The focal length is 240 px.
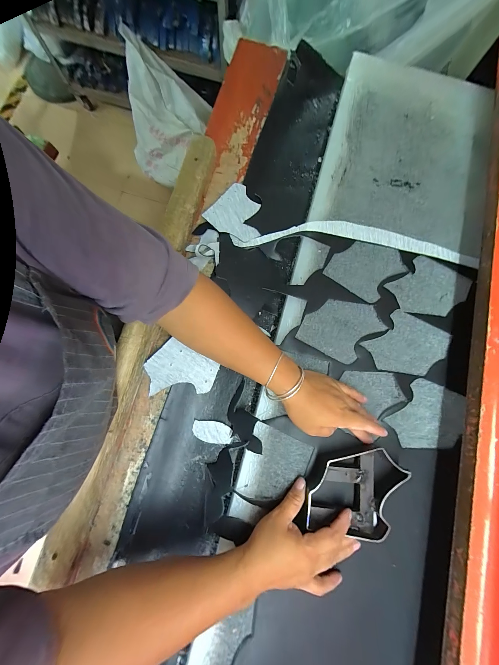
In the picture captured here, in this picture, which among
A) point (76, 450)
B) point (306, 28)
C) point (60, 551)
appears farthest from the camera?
point (306, 28)

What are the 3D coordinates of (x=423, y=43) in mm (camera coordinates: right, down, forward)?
(341, -565, 456)

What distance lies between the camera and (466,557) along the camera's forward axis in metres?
0.289

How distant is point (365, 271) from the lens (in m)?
0.416

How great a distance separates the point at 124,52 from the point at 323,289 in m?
1.441

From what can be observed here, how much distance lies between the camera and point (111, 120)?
1315mm

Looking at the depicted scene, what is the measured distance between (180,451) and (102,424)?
16.7 cm

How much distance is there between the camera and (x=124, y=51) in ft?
3.307

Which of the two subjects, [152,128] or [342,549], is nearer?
[342,549]

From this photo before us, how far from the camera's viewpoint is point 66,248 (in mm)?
191

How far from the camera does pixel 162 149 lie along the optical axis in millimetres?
1226

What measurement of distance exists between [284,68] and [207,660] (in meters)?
1.009

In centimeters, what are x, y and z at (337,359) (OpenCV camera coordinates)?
(14.5, 4.4, 39.0)

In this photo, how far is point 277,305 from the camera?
0.436 metres

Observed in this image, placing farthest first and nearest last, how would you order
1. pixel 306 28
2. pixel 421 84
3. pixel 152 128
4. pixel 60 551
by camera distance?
pixel 152 128 > pixel 306 28 > pixel 421 84 > pixel 60 551

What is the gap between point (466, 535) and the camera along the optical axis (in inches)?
11.70

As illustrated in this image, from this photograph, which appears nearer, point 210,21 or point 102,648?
point 102,648

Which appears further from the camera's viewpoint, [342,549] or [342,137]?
[342,137]

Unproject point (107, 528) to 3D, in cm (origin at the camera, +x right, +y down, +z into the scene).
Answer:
(-20.7, 28.7, 35.7)

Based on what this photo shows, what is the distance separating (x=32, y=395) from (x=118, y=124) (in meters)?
1.726

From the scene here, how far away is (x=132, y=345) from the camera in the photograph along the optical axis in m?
0.358

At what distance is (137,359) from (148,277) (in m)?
0.172

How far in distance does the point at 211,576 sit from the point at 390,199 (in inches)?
24.76
